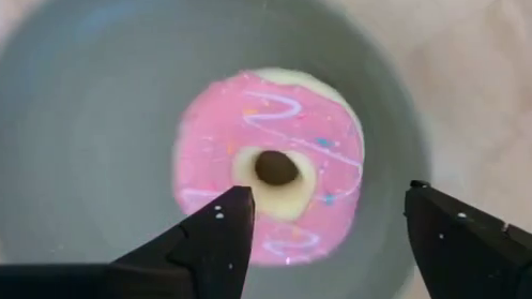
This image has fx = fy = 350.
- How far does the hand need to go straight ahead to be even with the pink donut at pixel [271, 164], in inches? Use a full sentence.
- The forward distance from the fingertips along the gripper's pointing direction to the pink donut at pixel [271, 164] is 1.3 in.
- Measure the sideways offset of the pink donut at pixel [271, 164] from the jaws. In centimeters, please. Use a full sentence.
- Laterally, the pink donut at pixel [271, 164] lies away from the gripper tips by 2.1 cm to the left.
